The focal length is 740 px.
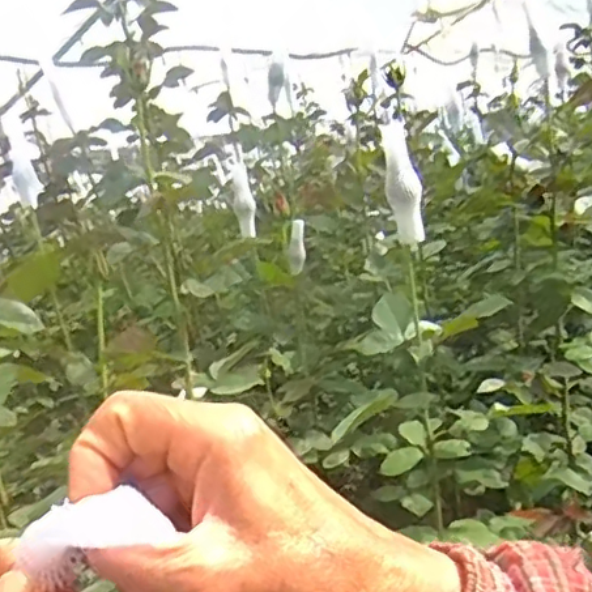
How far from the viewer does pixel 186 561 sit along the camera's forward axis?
0.807 ft

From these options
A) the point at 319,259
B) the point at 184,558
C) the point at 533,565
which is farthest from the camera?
the point at 319,259

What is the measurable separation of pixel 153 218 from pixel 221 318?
0.18m

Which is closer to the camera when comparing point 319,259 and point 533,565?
point 533,565

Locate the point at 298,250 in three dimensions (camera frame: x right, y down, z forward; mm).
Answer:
(4, -73, 1200)

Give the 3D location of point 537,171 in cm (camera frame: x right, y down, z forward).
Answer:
(31.8, -16.3, 98.1)

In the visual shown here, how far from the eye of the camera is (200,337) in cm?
106.4

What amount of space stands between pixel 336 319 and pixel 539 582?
0.61 m

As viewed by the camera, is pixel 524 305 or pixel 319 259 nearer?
pixel 524 305

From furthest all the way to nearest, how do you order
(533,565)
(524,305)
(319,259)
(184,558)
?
(319,259) > (524,305) > (533,565) > (184,558)

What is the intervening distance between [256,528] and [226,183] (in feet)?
2.68

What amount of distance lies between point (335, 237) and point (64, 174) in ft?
1.33

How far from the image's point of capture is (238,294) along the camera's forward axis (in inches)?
40.73

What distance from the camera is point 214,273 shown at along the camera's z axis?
1.08 m

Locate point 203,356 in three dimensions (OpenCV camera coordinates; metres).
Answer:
(-0.135, 0.088, 1.075)

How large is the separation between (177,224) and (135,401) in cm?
81.6

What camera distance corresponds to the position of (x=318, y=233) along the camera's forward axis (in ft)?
3.84

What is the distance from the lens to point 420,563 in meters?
0.29

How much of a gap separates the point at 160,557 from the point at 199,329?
2.702 feet

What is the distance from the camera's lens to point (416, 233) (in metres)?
0.64

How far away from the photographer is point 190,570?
245 mm

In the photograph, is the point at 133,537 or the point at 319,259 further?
the point at 319,259

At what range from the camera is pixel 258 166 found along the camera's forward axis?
1419 mm
